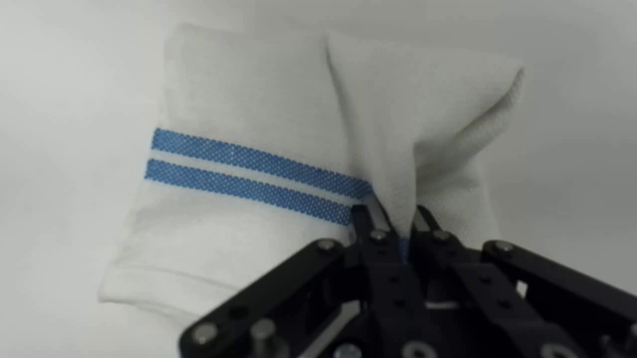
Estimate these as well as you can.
Can you tell if point column 330, row 205 is more than 0.1 m away from the camera? Answer in JSON.

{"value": true}

From where the camera sits, does point column 29, row 108 lie nearer than point column 385, row 335? Answer in JSON.

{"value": false}

Find the distance between point column 246, row 110 and the camera. (in m) Roughly is fine. Answer in JSON.

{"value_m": 0.18}

Compute the norm of the vector from point column 246, row 110 to point column 385, row 335. (in m) Roughly is fine. Answer in JSON.

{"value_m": 0.14}

